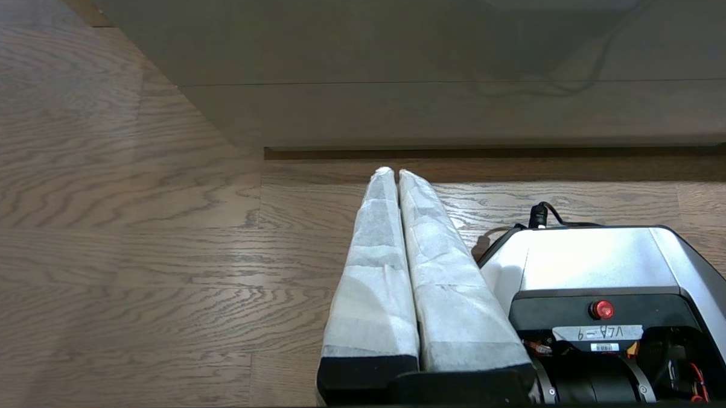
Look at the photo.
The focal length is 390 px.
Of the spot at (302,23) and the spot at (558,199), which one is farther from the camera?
Farther: the spot at (558,199)
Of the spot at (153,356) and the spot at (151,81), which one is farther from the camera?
Farther: the spot at (151,81)
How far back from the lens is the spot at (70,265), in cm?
The depth is 86.0cm.
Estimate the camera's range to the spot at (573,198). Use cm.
88.5cm from the camera.
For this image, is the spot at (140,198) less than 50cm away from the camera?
no
